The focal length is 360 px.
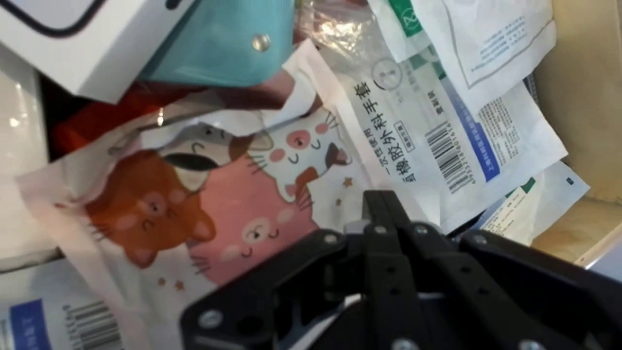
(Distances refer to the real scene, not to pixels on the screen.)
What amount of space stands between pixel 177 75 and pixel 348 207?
0.097 metres

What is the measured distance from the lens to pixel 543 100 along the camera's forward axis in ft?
0.929

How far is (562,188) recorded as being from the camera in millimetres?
253

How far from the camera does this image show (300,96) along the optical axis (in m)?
0.158

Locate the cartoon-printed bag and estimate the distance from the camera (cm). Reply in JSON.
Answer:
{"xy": [252, 213], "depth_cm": 15.1}

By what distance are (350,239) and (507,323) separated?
61 mm

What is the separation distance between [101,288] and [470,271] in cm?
14.2

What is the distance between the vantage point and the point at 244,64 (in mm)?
157

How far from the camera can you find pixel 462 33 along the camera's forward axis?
19.2cm

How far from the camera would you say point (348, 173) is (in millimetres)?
169

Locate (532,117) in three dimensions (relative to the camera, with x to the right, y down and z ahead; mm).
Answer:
(141, -38, 231)

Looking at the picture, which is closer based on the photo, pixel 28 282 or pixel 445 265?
pixel 445 265

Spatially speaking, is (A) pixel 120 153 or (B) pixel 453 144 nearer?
(A) pixel 120 153

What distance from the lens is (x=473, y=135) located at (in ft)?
0.699

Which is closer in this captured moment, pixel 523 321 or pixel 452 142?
pixel 523 321

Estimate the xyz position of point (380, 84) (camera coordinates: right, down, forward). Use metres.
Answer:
(0.037, -0.050, 0.194)

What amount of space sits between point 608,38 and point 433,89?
4.86 inches

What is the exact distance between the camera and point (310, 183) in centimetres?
16.1
